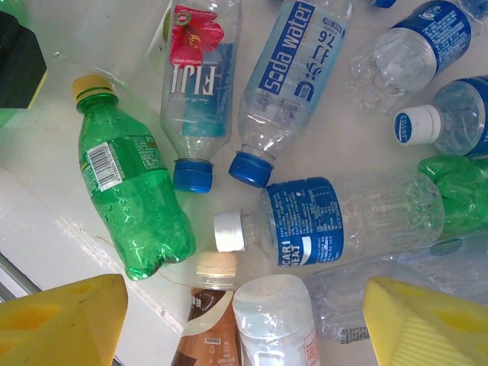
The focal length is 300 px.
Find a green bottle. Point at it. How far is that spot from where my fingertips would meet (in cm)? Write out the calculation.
Where the fingertips would meet: at (246, 290), depth ~ 9.4 cm
Green bottle: at (124, 171), depth ~ 20.6 cm
Forward = object depth - fingertip depth = 20.6 - 9.4 = 11.2 cm
Right of the fingertips ~ -8.2 cm
Down from the fingertips ~ -4.1 cm
Total distance = sqrt(forward**2 + right**2 + down**2) = sqrt(11.2**2 + (-8.2)**2 + (-4.1)**2) = 14.5 cm
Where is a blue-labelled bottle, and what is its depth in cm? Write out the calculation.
Pixel: (203, 26)
Opposite edges: (163, 91), (231, 97)
Size in pixels = sqrt((231 - 163)**2 + (97 - 91)**2) = 68 px
Real size ~ 5.1 cm
Distance from the camera = focal length * real size / size in pixels = 300 * 5.1 / 68 = 22.5 cm
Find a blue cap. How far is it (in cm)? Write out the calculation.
Pixel: (249, 169)
Opposite edges: (232, 162), (269, 177)
Size in pixels = sqrt((269 - 232)**2 + (177 - 162)**2) = 40 px
Real size ~ 3.0 cm
Distance from the camera = focal length * real size / size in pixels = 300 * 3.0 / 40 = 22.5 cm
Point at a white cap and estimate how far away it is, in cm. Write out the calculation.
Pixel: (417, 125)
Opposite edges: (417, 107), (417, 144)
Size in pixels = 144 - 107 = 37 px
Real size ~ 2.9 cm
Distance from the camera = focal length * real size / size in pixels = 300 * 2.9 / 37 = 23.5 cm
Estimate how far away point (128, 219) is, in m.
0.204
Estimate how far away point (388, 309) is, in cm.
8.1
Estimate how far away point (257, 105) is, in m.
0.221
